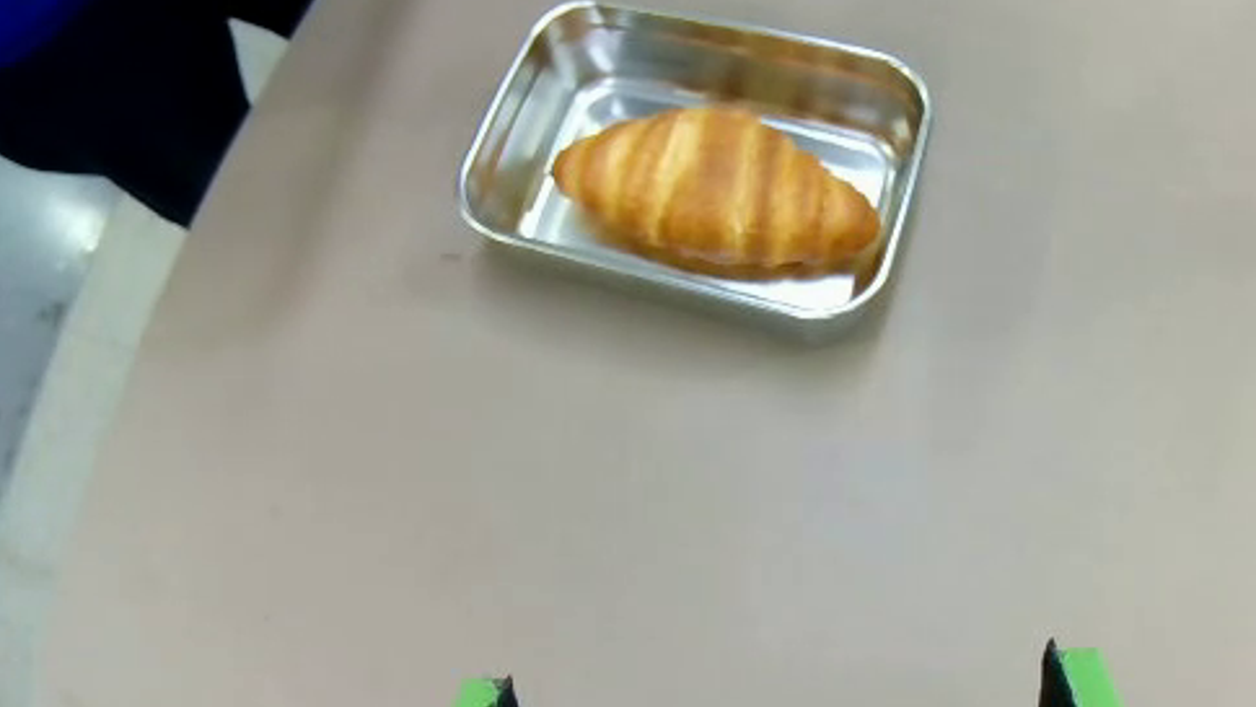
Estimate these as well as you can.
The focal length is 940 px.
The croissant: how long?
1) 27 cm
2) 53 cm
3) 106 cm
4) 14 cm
4

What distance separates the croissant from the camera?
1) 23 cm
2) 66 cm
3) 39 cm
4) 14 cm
3

